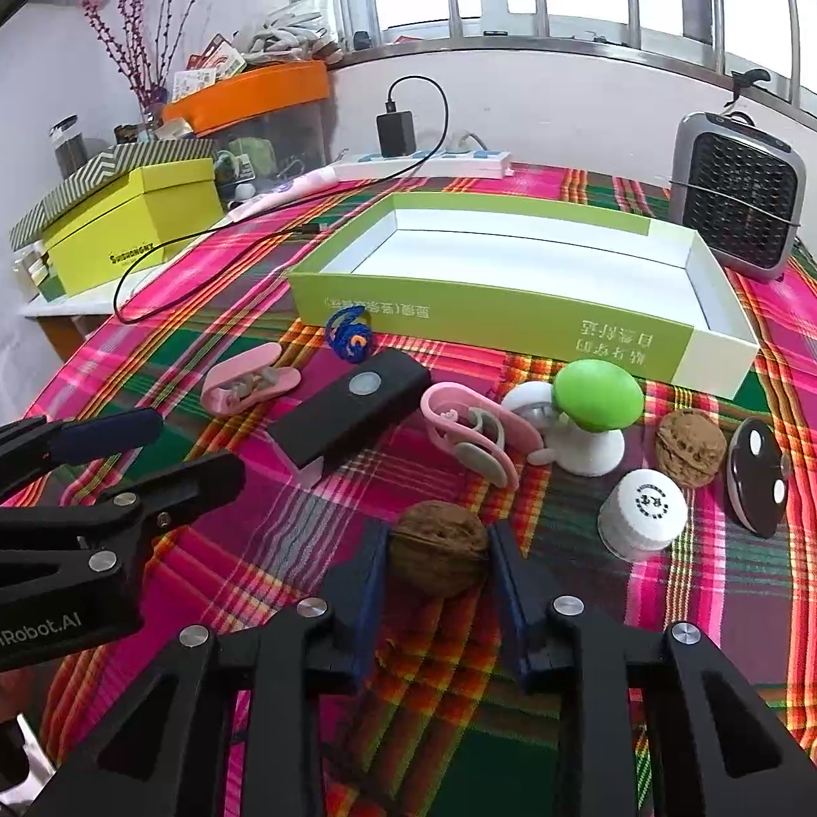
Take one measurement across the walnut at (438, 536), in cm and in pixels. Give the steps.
Actual size ≈ 2.9 cm
Edges: (437, 599), (439, 501)
Apparent size = sqrt((439 - 437)^2 + (599 - 501)^2) = 98 px
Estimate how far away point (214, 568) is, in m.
0.12
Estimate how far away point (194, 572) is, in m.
0.12
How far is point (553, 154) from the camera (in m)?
0.49
